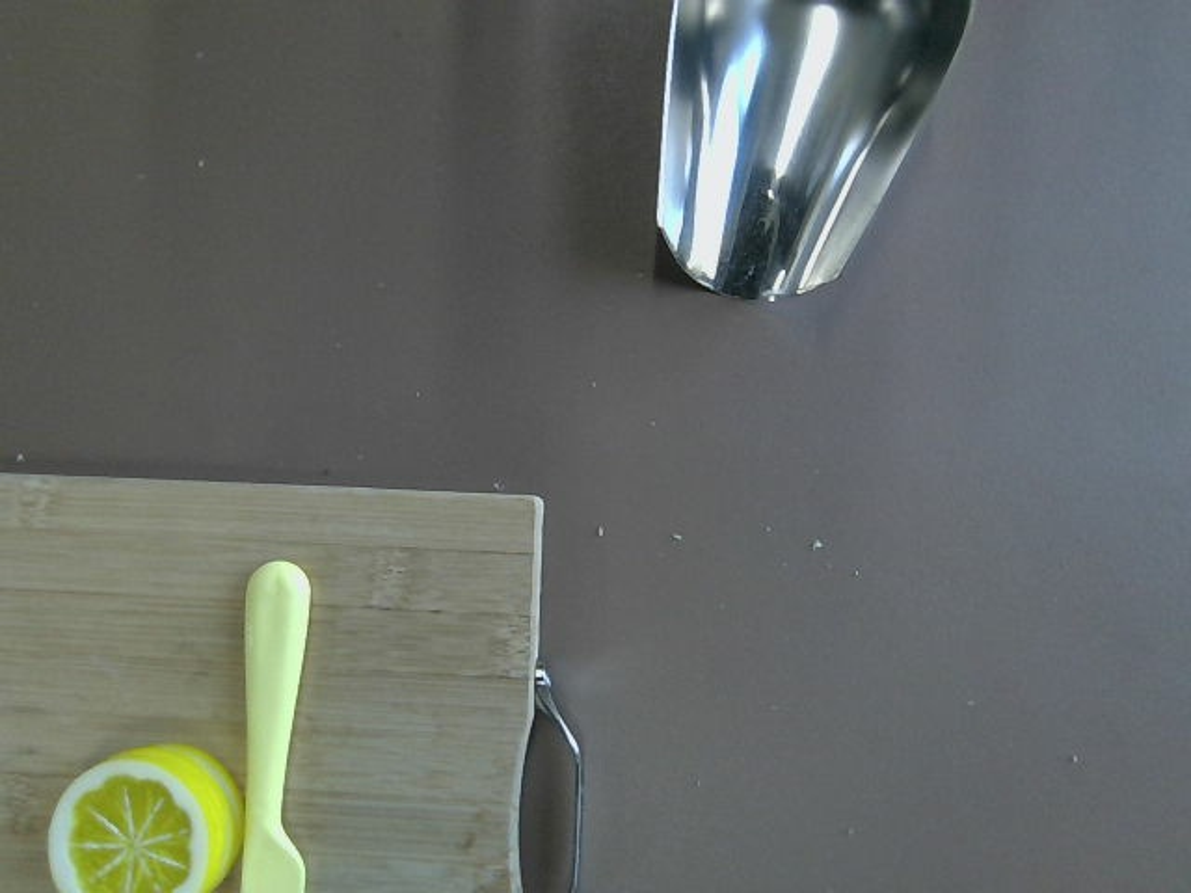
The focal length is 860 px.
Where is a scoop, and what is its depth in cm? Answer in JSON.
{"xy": [795, 97], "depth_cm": 30.3}
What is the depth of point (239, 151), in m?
0.33
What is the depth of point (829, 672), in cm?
32.1
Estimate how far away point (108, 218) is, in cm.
33.6
